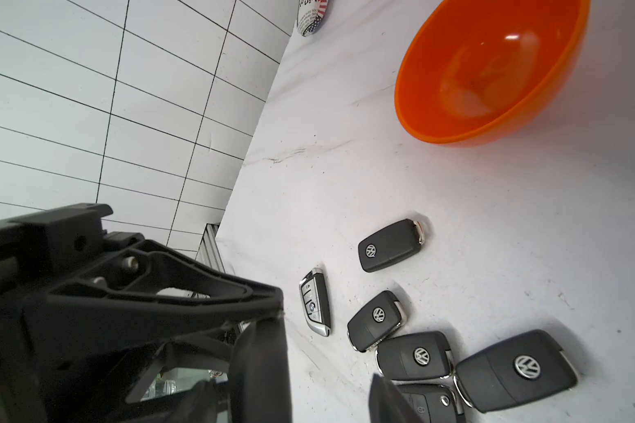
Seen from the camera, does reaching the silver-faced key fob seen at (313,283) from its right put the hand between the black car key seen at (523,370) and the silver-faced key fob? yes
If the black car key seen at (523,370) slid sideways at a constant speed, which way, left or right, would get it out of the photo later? left
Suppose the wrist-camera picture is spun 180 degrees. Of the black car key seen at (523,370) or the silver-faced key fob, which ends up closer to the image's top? the black car key
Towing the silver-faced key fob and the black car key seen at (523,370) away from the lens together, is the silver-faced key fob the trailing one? no
